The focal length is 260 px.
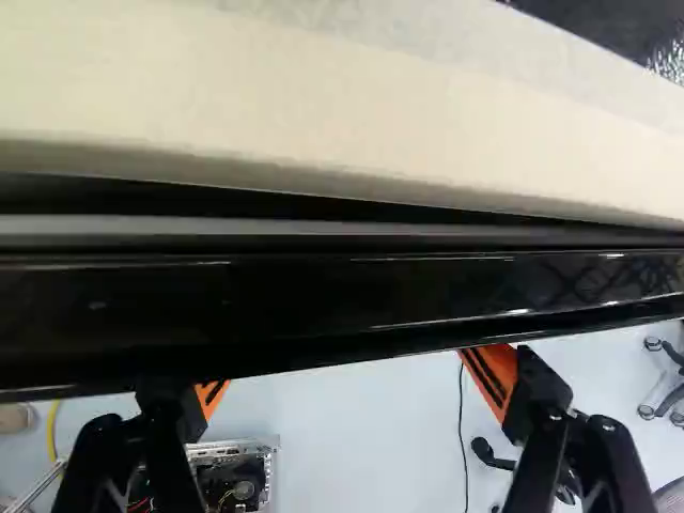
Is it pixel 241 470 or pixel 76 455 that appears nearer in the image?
pixel 76 455

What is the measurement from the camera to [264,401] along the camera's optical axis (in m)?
0.822

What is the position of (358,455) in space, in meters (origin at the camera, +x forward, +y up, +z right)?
(0.918, -0.682, 0.022)

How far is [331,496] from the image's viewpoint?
893 mm

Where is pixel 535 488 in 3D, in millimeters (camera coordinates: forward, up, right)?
(80, -71, 59)

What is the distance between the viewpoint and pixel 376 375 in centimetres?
93.0

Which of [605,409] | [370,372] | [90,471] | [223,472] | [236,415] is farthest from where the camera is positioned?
[605,409]

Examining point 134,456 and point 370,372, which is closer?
point 134,456

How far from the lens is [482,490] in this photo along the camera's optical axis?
1086 millimetres

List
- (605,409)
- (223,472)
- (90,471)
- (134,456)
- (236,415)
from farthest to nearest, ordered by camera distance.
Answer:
(605,409)
(236,415)
(223,472)
(134,456)
(90,471)

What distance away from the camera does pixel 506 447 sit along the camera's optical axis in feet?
3.661

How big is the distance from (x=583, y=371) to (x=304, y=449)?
1.343 metres

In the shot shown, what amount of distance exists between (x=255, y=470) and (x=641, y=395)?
2012mm

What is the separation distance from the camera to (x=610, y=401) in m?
1.296

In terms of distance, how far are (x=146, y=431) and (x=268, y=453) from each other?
2.667ft

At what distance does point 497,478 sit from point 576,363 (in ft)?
2.127

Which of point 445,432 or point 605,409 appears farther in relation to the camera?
point 605,409

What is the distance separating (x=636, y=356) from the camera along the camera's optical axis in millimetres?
1343

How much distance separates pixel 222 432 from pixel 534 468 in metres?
0.954

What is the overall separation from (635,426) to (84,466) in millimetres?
2271

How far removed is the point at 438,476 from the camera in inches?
40.27

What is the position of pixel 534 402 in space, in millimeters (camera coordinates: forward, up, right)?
(110, -59, 79)

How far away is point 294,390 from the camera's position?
847 millimetres
